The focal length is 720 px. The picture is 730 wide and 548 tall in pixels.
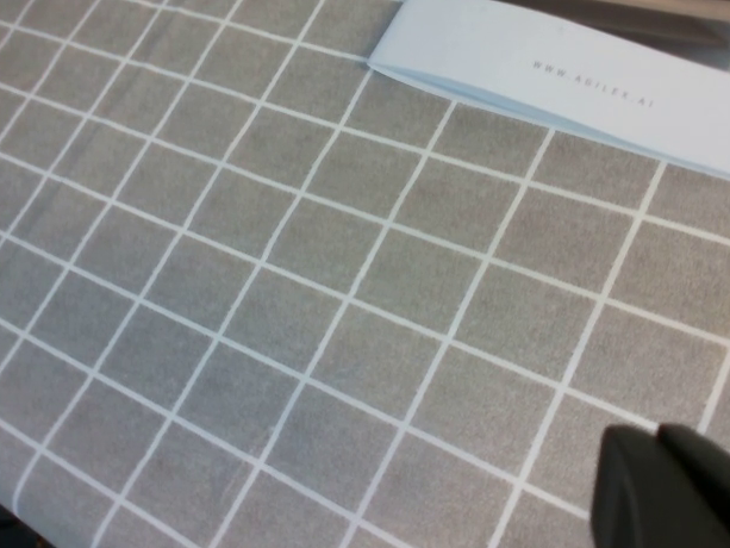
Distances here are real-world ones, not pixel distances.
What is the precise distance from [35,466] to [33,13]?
0.895 feet

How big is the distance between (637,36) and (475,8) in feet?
0.248

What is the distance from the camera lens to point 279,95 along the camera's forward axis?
370mm

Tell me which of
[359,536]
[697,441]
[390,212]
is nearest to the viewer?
[697,441]

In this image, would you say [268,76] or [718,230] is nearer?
[718,230]

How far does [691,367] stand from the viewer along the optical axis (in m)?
0.273

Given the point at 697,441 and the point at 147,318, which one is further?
the point at 147,318

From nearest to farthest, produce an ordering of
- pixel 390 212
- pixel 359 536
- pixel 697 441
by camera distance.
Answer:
1. pixel 697 441
2. pixel 359 536
3. pixel 390 212

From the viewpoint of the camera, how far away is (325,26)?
0.378 meters

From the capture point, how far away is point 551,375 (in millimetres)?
285

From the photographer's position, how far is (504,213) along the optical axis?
31.5 centimetres

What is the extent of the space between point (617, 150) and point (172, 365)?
0.218 meters

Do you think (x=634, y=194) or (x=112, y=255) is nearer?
(x=634, y=194)

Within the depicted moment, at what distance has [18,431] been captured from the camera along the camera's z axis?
0.340 m

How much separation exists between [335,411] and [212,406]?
57mm

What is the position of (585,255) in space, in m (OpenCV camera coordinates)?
(0.091, -0.008, 0.298)

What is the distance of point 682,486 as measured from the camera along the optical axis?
0.093 metres

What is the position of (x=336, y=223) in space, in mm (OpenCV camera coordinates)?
(-13, -24, 335)

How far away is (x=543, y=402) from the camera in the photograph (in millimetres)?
282

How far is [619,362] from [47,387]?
25.8 cm

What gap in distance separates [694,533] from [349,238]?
0.256m

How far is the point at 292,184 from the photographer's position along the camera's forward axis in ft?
1.146

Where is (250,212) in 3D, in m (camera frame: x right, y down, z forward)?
(-0.055, -0.030, 0.350)
